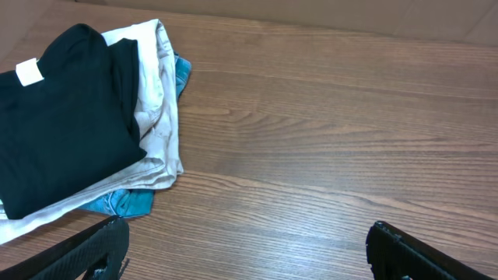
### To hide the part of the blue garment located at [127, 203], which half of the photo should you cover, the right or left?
Left.

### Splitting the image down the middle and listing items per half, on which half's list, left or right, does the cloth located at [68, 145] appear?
Left.

